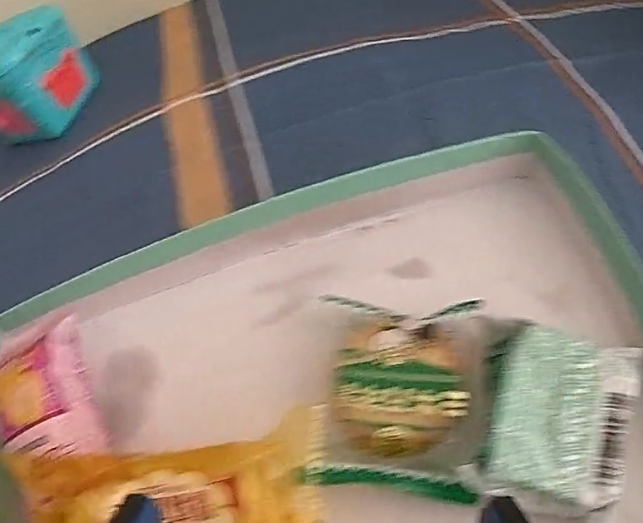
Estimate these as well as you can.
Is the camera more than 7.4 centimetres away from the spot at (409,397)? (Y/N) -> Y
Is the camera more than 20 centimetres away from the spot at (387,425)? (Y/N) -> N
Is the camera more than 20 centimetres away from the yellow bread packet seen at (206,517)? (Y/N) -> N
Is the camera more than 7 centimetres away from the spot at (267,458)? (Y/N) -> Y
